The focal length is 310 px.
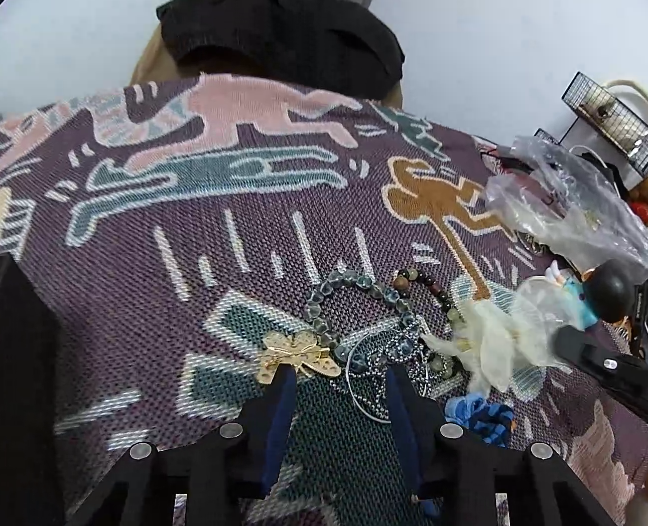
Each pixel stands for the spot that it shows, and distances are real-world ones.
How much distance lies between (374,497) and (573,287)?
0.935 ft

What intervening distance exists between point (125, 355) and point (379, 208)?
0.693 ft

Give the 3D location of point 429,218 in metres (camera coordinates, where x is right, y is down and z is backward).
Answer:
(0.095, -0.041, -0.266)

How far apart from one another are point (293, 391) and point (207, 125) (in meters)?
0.264

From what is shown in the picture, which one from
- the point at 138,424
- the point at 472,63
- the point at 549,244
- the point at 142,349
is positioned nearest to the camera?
the point at 138,424

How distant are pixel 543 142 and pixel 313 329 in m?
0.424

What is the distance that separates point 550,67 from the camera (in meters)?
0.562

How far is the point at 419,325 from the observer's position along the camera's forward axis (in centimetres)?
18.5

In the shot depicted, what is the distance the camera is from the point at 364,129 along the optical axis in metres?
0.349

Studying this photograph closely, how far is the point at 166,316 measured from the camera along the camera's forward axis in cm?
14.3

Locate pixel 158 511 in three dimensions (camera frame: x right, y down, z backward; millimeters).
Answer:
(-42, 59, -49)

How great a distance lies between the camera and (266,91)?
310 millimetres

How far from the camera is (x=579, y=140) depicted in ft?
1.797

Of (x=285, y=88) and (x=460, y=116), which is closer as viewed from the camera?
(x=285, y=88)

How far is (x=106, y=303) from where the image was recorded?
0.444ft

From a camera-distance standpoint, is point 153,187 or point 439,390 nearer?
point 439,390

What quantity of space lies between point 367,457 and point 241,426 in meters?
0.080

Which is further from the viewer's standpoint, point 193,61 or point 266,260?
point 193,61

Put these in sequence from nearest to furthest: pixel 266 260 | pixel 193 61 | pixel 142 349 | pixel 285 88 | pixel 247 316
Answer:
1. pixel 142 349
2. pixel 247 316
3. pixel 266 260
4. pixel 285 88
5. pixel 193 61

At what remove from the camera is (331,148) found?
29.7 centimetres

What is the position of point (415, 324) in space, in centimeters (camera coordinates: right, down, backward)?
(5.6, 3.8, -18.2)

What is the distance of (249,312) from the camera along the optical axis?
15.9 cm

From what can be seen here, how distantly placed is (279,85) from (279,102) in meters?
0.024
